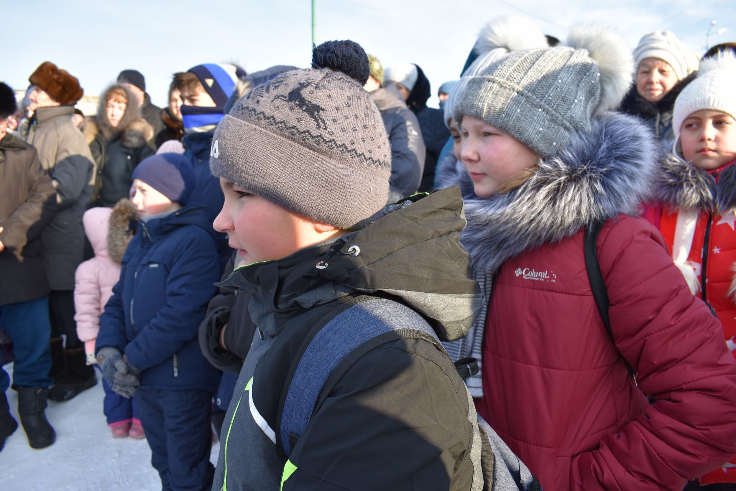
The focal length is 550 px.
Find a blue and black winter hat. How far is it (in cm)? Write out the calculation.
Position in the image: (216, 91)
Endpoints: (192, 132), (227, 63)
Apparent size = sqrt((227 - 192)^2 + (132 - 63)^2) = 77 px
Real size ≈ 24.2 cm
Depth = focal length * real size / apparent size = 550 * 24.2 / 77 = 172.9 cm
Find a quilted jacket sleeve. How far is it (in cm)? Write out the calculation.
Position in the image: (113, 319)
Endpoints: (109, 345), (134, 238)
Apparent size = sqrt((134 - 109)^2 + (345 - 238)^2) = 110 px
Real size ≈ 29.8 cm
Depth = focal length * real size / apparent size = 550 * 29.8 / 110 = 149.0 cm
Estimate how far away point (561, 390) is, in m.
0.921
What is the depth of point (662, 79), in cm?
173.6
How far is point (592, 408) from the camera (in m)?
0.925
